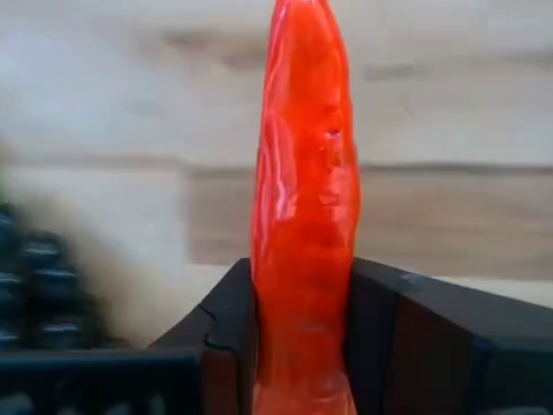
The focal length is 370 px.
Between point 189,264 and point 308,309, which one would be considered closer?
point 308,309

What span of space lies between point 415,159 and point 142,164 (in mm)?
105

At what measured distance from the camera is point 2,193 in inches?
5.90

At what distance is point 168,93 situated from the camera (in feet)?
0.458

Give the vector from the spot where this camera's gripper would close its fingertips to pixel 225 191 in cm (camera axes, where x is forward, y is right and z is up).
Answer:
(3.7, -2.4, 2.5)

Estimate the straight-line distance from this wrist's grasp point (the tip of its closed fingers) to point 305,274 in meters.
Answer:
0.030

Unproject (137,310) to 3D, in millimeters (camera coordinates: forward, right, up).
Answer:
(160, -61, -45)

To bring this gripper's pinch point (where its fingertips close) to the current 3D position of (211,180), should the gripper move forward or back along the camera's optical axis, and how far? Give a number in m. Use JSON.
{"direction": "forward", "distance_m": 0.036}

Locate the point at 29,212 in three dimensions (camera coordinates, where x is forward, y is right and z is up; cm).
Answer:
(15.2, -10.6, -0.2)

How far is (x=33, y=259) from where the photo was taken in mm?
129

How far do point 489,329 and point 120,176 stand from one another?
0.448ft

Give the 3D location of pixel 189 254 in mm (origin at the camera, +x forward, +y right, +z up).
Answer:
(153, -36, -19)

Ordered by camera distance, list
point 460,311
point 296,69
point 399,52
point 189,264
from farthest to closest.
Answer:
point 189,264
point 399,52
point 296,69
point 460,311

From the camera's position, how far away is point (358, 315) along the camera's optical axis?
7.5 cm

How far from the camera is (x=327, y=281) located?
81 millimetres

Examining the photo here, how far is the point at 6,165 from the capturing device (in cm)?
14.8

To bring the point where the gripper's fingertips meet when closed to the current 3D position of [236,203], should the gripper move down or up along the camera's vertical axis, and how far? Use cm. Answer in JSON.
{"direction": "up", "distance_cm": 2.0}

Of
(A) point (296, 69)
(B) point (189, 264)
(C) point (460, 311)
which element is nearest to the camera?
(C) point (460, 311)

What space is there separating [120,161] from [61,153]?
0.025 meters

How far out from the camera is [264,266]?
3.18 inches

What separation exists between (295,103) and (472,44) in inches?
3.50

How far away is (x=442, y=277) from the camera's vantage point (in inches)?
5.94

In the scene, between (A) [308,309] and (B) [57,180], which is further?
(B) [57,180]

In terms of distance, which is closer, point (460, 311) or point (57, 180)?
point (460, 311)

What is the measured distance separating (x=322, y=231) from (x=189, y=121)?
8.4 cm

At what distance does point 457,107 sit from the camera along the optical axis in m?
0.138
